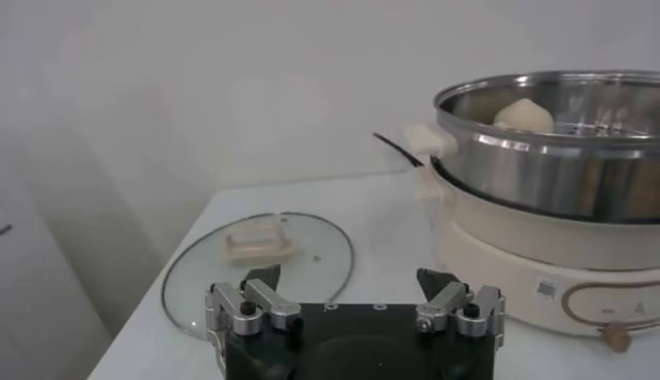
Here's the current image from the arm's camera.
**distance from camera to the spot at pixel (222, 238)? No need to be exact. Spell it out.**
fifty-eight centimetres

**Along the viewing direction, how far away is the spot at pixel (487, 213)? No need to be exact. Spell it out.**
thirty-four centimetres

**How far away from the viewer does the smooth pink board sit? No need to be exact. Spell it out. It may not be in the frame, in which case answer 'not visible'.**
not visible

**Could you estimate how much farther the spot at pixel (177, 111) is from the camera than the baozi near (523, 114)? No need to be exact. Spell it out. It may not be in the frame, in which case answer 'not visible'.**
twenty-four centimetres

**I'd like to know which is nearer the camera: the lid or the spot at pixel (20, 259). It may not be in the frame, in which case answer 'not visible'.**
the lid

